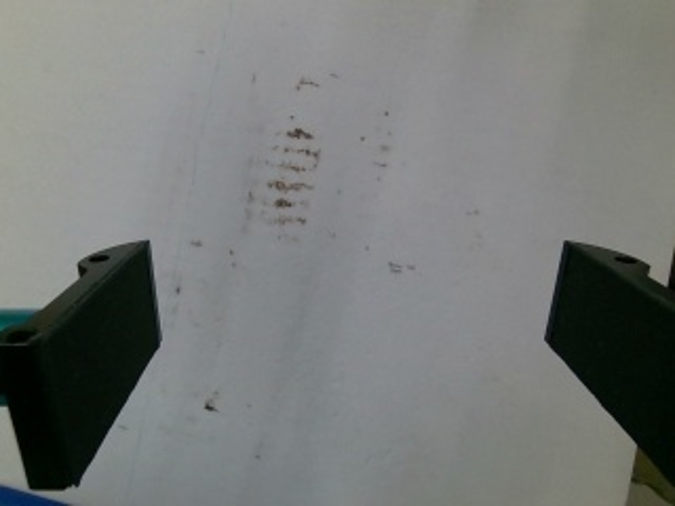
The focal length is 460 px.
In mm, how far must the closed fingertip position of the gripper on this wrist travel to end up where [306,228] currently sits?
179

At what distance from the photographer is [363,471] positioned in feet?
0.935

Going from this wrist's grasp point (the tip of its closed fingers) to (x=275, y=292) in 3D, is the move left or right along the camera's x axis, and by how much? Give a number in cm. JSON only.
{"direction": "left", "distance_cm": 4.3}

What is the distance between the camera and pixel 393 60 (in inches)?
11.52

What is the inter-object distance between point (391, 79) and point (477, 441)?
233 mm

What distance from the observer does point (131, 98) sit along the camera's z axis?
0.962ft

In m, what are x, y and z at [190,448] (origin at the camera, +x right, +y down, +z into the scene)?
(-0.094, 0.125, 0.287)

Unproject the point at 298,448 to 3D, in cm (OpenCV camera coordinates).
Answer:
(-2.5, 12.3, 28.6)

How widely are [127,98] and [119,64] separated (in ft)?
0.078

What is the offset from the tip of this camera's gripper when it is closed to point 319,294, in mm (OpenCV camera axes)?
(-15, 18, 175)

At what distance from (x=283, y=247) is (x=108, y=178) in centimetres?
12.5

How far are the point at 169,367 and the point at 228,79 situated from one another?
191mm

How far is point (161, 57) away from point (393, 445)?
11.43 inches

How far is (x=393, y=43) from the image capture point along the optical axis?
11.53 inches

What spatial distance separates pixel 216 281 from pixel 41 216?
12.6 centimetres

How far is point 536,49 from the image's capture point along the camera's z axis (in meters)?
0.292

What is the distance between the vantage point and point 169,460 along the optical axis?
11.28 inches

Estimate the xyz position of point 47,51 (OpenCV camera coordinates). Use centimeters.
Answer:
(-19.5, -13.5, 29.4)

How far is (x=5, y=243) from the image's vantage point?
0.291 m

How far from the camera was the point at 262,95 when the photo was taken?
0.293m

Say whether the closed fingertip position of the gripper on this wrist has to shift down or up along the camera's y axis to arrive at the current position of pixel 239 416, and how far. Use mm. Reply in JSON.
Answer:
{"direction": "down", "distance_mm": 96}

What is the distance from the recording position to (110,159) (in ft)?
0.959
